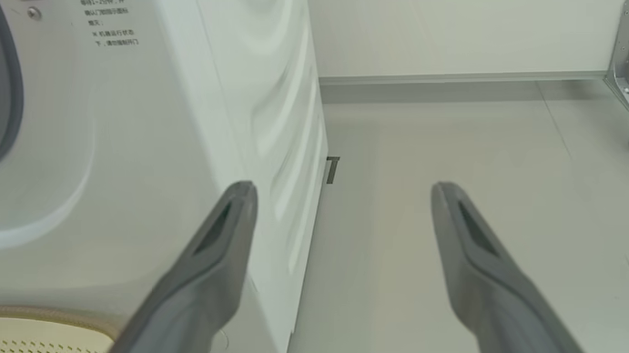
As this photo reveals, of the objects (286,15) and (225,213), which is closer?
(225,213)

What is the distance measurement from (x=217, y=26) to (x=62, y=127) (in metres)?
0.152

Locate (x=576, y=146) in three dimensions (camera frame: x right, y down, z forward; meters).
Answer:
(0.514, -0.061, 0.862)

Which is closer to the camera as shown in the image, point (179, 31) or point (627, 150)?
point (179, 31)

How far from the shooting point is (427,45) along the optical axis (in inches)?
37.00

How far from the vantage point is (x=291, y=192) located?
0.598 meters

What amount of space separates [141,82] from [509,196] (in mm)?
661

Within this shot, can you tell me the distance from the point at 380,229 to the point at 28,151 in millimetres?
520

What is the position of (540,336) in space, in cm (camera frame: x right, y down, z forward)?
(3.6, 2.5, 6.9)

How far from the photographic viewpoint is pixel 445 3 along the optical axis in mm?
882

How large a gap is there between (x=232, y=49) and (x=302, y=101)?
0.987 feet

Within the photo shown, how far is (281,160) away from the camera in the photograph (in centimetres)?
55.3

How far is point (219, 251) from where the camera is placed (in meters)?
0.086

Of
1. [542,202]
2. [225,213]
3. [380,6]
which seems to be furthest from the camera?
[380,6]

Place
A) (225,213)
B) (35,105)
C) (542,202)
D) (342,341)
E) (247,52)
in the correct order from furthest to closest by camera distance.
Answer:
(542,202), (342,341), (247,52), (35,105), (225,213)

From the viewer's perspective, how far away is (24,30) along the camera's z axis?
319mm

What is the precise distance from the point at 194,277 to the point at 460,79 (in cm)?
98.7

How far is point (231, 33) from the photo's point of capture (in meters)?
0.395

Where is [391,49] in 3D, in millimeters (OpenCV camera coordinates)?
(161, -272, 955)

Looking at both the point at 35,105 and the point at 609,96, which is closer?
the point at 35,105

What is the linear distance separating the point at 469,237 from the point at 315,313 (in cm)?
56.5

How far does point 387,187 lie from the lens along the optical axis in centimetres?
83.8

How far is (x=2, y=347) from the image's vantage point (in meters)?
0.525
